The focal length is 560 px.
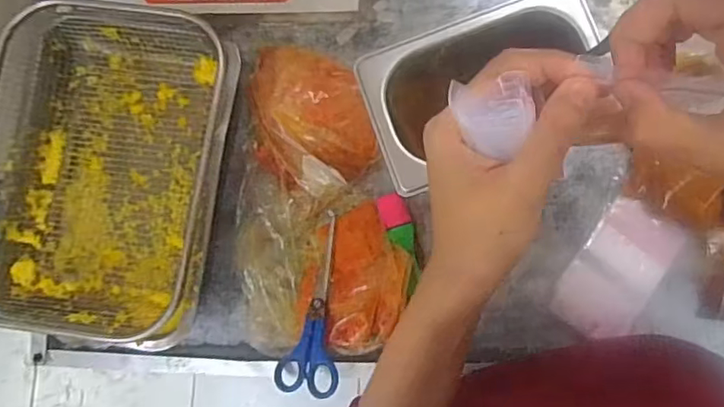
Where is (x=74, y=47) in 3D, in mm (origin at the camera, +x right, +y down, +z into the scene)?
(-268, -151, 601)

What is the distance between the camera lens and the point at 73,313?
1.818ft

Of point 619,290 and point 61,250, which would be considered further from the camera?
point 61,250

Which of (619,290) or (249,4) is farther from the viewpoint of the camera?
(249,4)

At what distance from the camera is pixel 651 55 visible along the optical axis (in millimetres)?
211

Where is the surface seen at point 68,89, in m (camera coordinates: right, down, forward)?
(-0.277, -0.112, 0.610)

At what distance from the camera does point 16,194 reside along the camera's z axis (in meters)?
0.592

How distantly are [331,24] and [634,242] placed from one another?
0.367 m

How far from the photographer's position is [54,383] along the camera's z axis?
59.19 inches

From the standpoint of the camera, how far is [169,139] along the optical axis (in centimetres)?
59.8

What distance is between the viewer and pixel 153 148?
0.600 meters

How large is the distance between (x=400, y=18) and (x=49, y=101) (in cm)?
34.8

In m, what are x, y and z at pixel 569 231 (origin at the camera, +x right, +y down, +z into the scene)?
(0.200, 0.027, 0.509)

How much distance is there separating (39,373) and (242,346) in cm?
114.5

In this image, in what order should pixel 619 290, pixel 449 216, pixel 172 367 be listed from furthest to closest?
pixel 172 367, pixel 619 290, pixel 449 216

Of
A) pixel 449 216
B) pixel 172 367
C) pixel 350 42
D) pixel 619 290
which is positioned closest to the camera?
pixel 449 216

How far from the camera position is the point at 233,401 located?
1465mm

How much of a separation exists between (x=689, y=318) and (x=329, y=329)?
33.4cm

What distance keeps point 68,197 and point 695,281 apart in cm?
60.4

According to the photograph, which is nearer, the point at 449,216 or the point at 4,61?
the point at 449,216

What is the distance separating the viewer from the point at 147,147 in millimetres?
600

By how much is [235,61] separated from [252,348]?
0.897 feet

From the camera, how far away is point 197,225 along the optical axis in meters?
0.526
